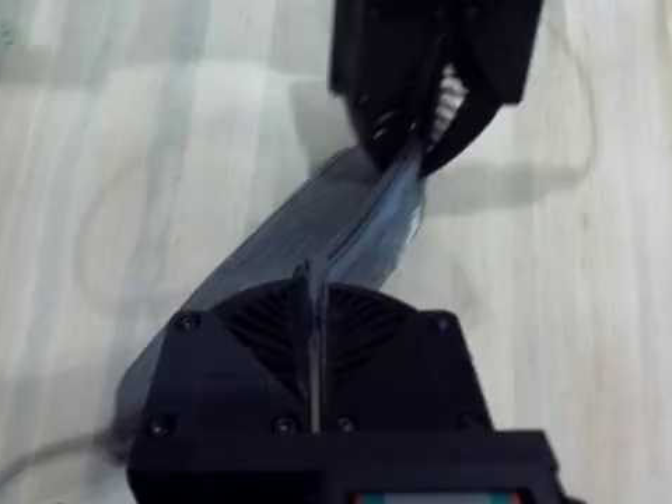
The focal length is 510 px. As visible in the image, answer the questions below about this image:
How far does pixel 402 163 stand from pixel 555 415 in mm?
202

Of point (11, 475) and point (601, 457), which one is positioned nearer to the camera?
point (11, 475)

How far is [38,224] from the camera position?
11.85 inches

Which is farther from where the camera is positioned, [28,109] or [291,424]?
[28,109]

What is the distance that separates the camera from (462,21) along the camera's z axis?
0.22 metres

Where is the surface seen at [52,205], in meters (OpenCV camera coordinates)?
(-0.174, -0.029, 0.305)

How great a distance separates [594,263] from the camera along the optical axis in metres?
0.37

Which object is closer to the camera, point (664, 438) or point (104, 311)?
point (104, 311)

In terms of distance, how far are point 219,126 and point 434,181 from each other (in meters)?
0.15

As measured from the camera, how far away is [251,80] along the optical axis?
351mm

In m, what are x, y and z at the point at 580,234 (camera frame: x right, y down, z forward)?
(0.172, -0.012, 0.372)

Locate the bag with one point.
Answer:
(345, 230)

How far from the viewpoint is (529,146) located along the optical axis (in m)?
0.38

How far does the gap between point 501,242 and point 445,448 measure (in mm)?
276

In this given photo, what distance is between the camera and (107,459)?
280mm

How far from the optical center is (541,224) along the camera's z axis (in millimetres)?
367

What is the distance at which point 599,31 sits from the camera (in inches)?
16.55

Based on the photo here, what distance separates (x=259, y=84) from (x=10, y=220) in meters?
0.18
